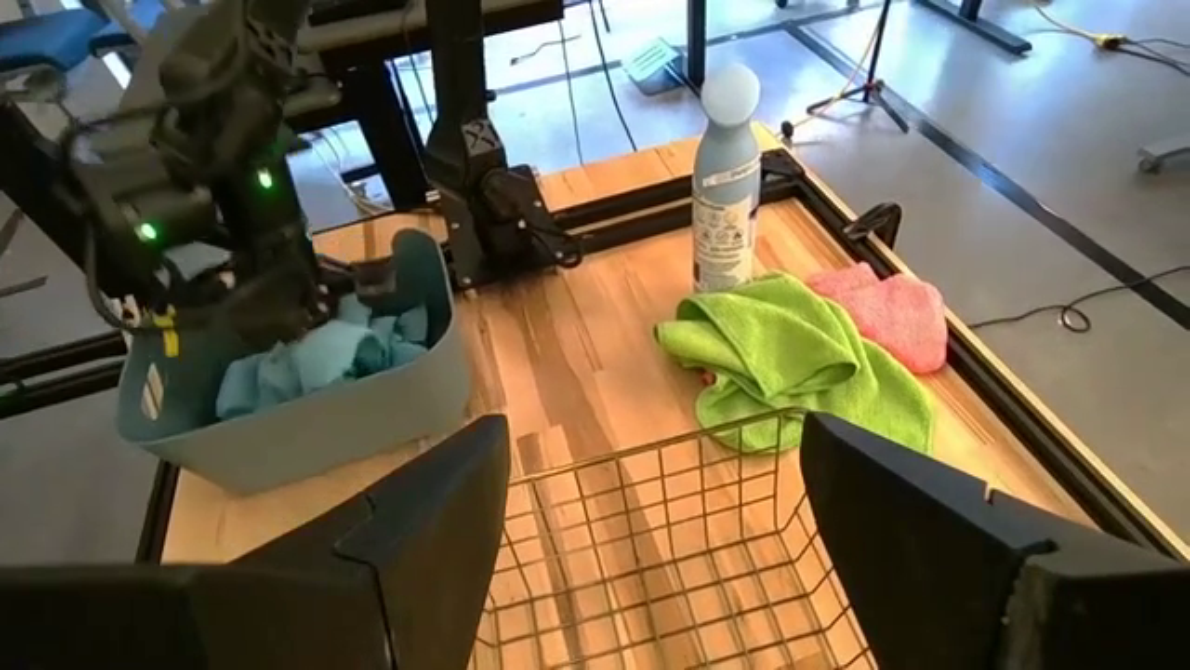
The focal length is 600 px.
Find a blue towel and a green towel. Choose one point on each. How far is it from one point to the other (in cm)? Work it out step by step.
Blue towel: at (361, 345), depth ≈ 49.9 cm
Green towel: at (766, 334), depth ≈ 54.3 cm
Difference in the image plane ≈ 34.8 cm
Depth difference = 54.3 - 49.9 = 4.4 cm
Distance = sqrt(difference in the image plane^2 + depth difference^2) = sqrt(34.8^2 + 4.4^2) = 35.1 cm
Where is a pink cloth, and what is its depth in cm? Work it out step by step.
Pixel: (895, 306)
Edge pixels: (842, 270), (946, 346)
Apparent size = sqrt((946 - 842)^2 + (346 - 270)^2) = 129 px
Actual size ≈ 12.3 cm
Depth = focal length * actual size / apparent size = 600 * 12.3 / 129 = 57.2 cm
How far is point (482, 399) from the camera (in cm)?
59.4
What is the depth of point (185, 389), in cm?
55.5
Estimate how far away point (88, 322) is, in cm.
205.5
